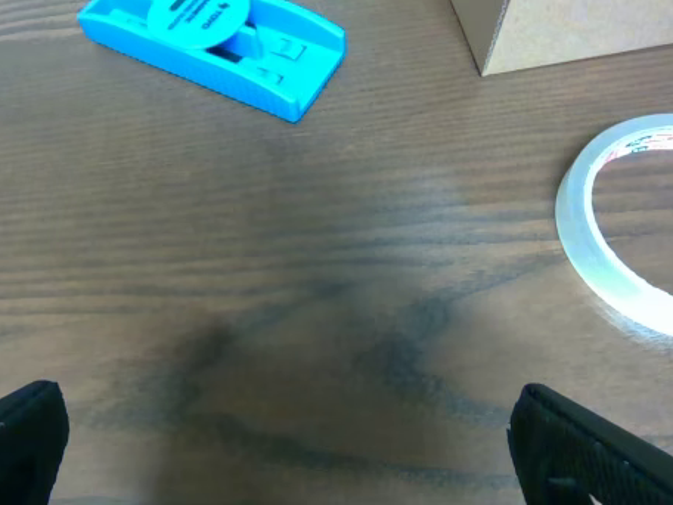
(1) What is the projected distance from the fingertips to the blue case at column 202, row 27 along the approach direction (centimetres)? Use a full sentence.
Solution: Projected onto the approach axis, the distance from the fingertips to the blue case at column 202, row 27 comes to 18.7 cm.
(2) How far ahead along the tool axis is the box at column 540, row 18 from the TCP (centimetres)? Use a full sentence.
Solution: The fingertips would come level with the box at column 540, row 18 after a forward move of 16.3 cm.
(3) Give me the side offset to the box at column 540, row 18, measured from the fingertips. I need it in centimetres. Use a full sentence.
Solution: The horizontal offset in the image from the tool tip to the box at column 540, row 18 is 11.5 cm to the right.
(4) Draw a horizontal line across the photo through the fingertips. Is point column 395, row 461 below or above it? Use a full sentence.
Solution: In the photo, point column 395, row 461 is below the fingertips.
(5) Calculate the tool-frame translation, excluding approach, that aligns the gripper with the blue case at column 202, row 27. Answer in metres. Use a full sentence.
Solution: To center the blue case at column 202, row 27 on the tool axis, the gripper moves 0.040 m to the left and 0.062 m up.
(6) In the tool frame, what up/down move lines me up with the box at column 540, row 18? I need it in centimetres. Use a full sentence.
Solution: The gripper's vertical error to the box at column 540, row 18, expressed in its own frame, is 6.7 cm up.
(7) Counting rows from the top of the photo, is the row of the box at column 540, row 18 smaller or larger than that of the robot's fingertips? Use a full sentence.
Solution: The row number is smaller for the box at column 540, row 18.
